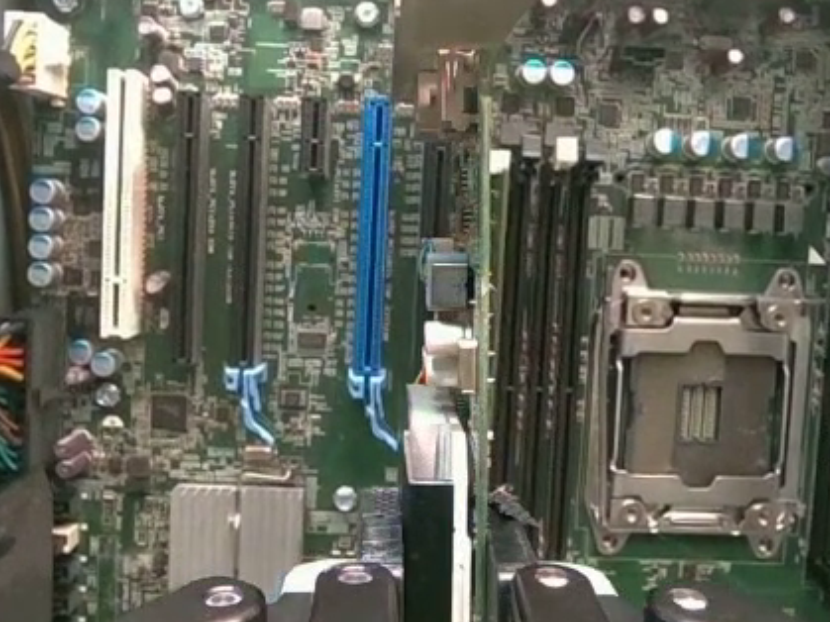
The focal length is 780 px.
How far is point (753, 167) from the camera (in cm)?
26.6
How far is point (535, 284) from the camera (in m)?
0.26
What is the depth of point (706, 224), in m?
0.26
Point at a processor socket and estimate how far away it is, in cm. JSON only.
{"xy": [702, 373], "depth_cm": 26.8}
